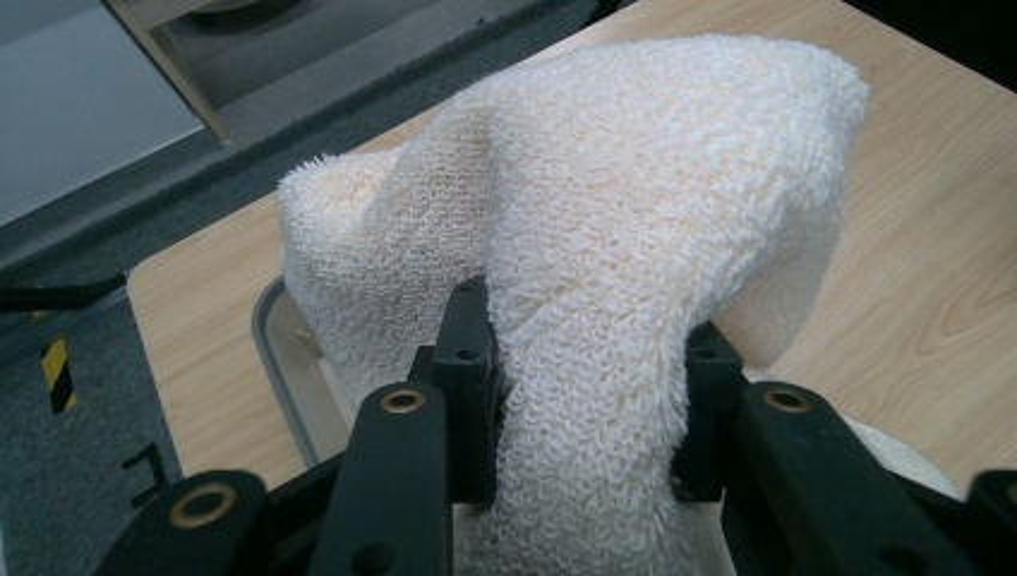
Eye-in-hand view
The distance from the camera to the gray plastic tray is 370 millimetres.
